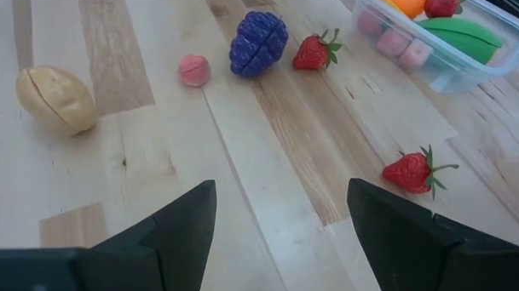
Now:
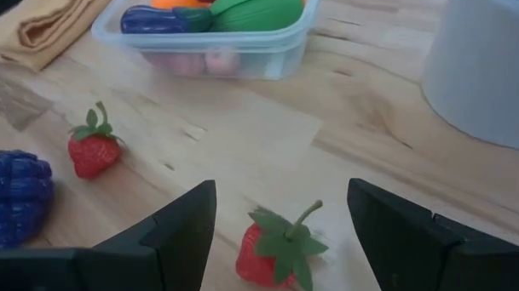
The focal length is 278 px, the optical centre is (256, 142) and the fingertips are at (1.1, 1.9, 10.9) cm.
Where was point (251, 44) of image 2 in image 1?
[454, 57]
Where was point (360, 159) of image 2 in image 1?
[472, 167]
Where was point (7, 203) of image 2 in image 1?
[267, 49]
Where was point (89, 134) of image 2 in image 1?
[326, 43]
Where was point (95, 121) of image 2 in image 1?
[328, 37]
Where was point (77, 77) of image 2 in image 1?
out of view
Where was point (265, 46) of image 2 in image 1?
[463, 65]
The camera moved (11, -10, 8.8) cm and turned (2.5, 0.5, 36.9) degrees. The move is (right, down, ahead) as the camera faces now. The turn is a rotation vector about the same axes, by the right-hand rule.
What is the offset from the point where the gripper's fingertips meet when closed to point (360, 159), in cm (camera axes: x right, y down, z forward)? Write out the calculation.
Match in image 1: (472, 167)
Lens distortion: small
Corrected for the turn = (472, 167) rotated by (-2.5, -0.5, -36.9) degrees = (443, 46)
Disparity in y = 46 - 159 = -113 px
Pixels from centre = 46 - 142 = -96 px
Depth = (focal length * move down - pixels from centre * move ahead) / disparity = (278 * (-10) - (-96) * 8.8) / (-113) = (-2780 - (-844.8)) / (-113) = -1935.2 / (-113) = 17.1 cm
Right of the camera = (x - centre x) * depth / focal length = (360 - 256) * 17.1 / 278 = 6.4 cm
Down from the camera = (y - centre y) * depth / focal length = (159 - 142) * 17.1 / 278 = 1.0 cm
Offset = (right, down, depth) - fingertips = (6.4, 1.0, 17.1) - (1.1, 1.9, 10.9) = (5.3, -0.9, 6.2) cm
Is that point where the fingertips would close? no
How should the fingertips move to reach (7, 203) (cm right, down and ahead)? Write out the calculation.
Match in image 1: (267, 49)
Lens distortion: small
Corrected for the turn = (267, 49) rotated by (-2.5, -0.5, -36.9) degrees = (211, 74)
Disparity in x = 211 - 7 = 204 px
Pixels from centre = 211 - 256 = -45 px
Depth = (focal length * move right - pixels from centre * move ahead) / disparity = (278 * 11 - (-45) * 8.8) / 204 = (3058 - (-396)) / 204 = 3454 / 204 = 16.9 cm
Right of the camera: about -15.3 cm
Down from the camera: about 3.8 cm
Offset = (right, down, depth) - fingertips = (-15.3, 3.8, 16.9) - (1.1, 1.9, 10.9) = (-16.4, 1.9, 6.0) cm
Is that point where the fingertips would close? no
